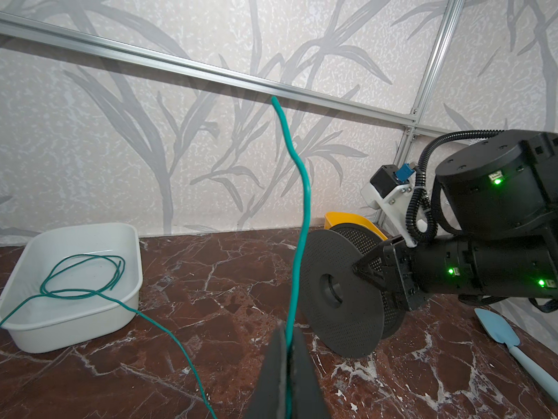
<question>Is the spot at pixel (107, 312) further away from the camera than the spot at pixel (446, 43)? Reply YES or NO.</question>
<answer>NO.</answer>
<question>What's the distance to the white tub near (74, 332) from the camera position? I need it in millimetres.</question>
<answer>343</answer>
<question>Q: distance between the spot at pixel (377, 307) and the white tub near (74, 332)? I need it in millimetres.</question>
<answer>424</answer>
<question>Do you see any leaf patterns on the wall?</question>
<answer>Yes, the wall has grey leaf patterns on it.</answer>
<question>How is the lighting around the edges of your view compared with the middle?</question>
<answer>Somewhat darker towards the edges.</answer>
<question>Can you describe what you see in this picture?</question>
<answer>A dark robot arm with green lights is gripping a round dark disc over a reddish-brown marbled surface, with a green cord, a white container and a leaf-patterned wall also in view.</answer>
